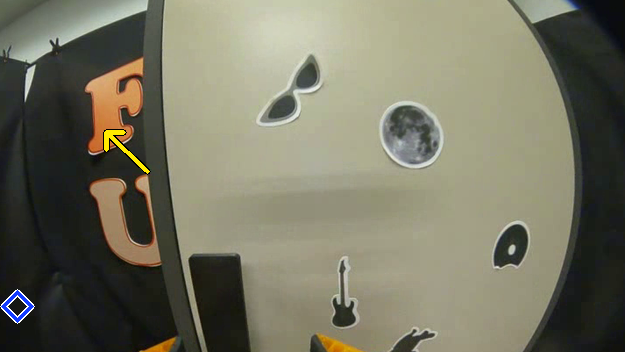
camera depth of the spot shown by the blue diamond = 41.6 centimetres
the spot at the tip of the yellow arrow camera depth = 64.4 centimetres
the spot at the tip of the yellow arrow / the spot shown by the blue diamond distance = 69.4 centimetres
